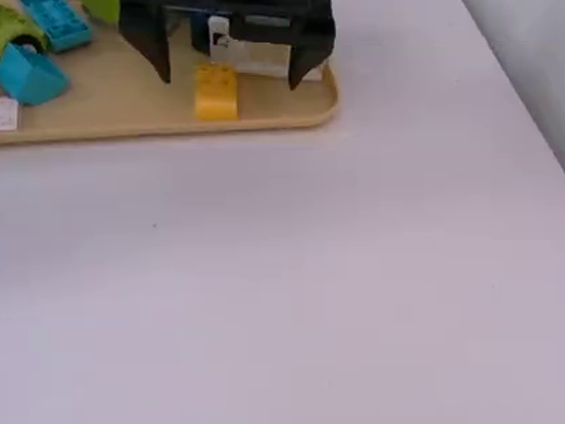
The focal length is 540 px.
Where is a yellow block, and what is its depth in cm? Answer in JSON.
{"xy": [213, 78], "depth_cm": 42.8}
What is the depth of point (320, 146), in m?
0.441
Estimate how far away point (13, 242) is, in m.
0.352
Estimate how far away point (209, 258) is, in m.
0.371
